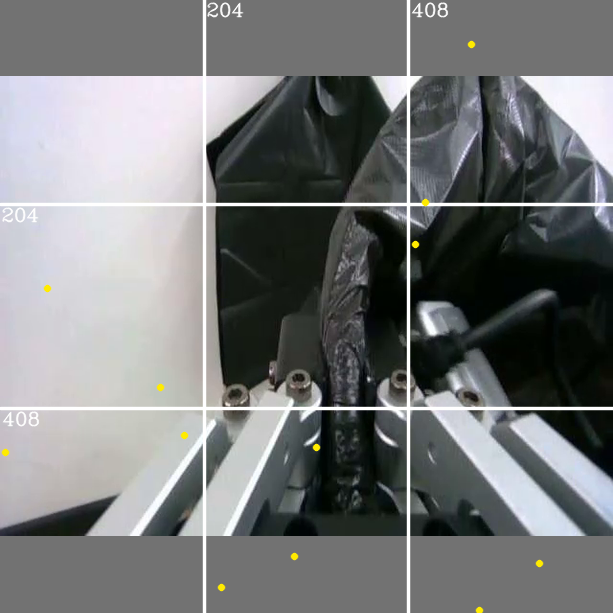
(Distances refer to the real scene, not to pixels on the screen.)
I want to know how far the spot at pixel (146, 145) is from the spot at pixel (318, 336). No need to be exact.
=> 14 inches
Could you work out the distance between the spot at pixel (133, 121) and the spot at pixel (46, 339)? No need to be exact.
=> 9 inches
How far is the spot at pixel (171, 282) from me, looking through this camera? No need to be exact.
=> 17 inches
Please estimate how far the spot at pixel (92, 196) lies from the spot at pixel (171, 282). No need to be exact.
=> 5 inches
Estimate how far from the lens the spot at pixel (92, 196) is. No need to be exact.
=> 14 inches
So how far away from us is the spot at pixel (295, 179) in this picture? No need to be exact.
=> 16 inches
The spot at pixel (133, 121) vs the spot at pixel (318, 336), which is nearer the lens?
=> The spot at pixel (318, 336)
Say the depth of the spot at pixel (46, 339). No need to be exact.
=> 15 inches
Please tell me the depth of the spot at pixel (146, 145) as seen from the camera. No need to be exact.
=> 14 inches
